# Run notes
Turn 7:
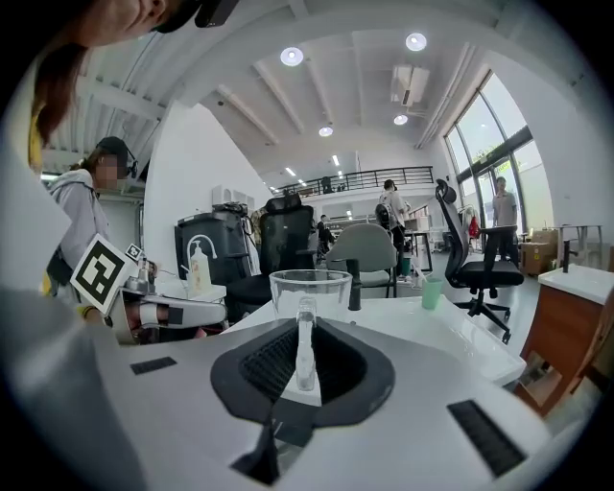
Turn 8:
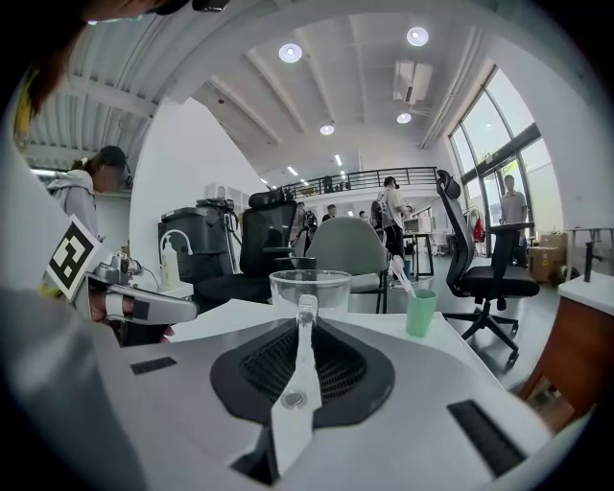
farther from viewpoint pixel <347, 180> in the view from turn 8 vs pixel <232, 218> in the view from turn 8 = Pixel <347, 180> in the view from turn 8
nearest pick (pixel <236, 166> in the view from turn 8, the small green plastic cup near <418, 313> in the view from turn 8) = The small green plastic cup near <418, 313> in the view from turn 8
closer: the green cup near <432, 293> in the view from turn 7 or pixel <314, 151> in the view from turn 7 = The green cup near <432, 293> in the view from turn 7
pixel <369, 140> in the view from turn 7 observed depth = 489.7 cm
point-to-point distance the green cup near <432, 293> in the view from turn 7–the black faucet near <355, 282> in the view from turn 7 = 24.9 cm
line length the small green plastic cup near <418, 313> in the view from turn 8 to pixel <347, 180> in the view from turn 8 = 615.3 cm
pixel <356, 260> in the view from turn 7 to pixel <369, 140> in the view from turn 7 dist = 663.9 cm
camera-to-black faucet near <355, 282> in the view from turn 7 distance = 44.6 cm
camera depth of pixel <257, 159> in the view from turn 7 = 577.6 cm
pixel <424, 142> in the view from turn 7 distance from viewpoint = 416.0 cm
